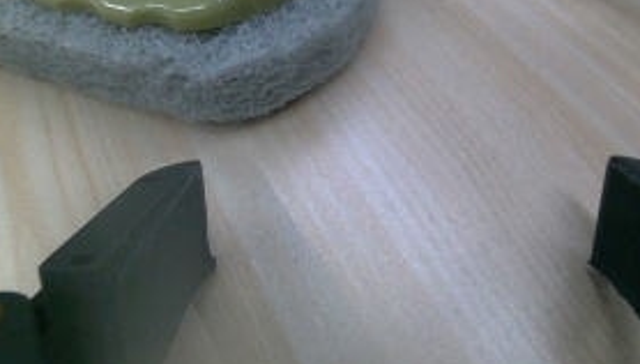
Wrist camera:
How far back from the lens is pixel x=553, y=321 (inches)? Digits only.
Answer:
3.7
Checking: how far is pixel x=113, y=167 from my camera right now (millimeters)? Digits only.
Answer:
116
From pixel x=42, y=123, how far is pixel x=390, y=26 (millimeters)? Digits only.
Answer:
88
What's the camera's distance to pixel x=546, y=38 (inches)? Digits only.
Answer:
4.8
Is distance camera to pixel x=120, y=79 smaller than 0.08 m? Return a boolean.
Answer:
false
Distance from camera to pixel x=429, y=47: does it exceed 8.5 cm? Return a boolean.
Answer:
true
